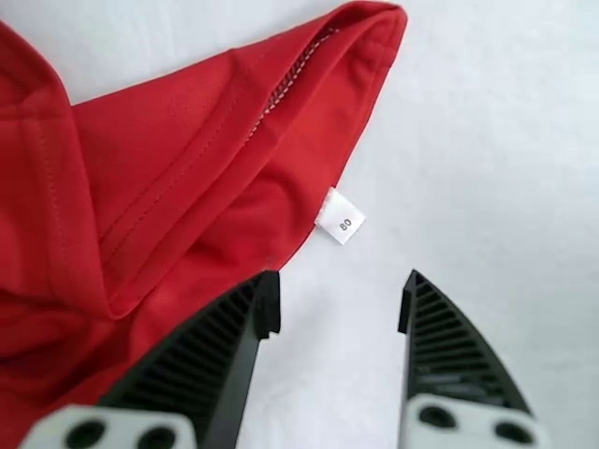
<question>How much is the distance from the spot at 252,183 to the spot at 456,227 in centimeters? Format: JSON</question>
<answer>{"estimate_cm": 7.8}</answer>
<question>Let me check the distance from the spot at 586,92 to the spot at 206,300. Use centimeters. Format: JSON</question>
<answer>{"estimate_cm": 15.5}</answer>
<question>Camera-to-spot at 586,92 range in centimeters? Format: JSON</question>
<answer>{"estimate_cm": 14.7}</answer>
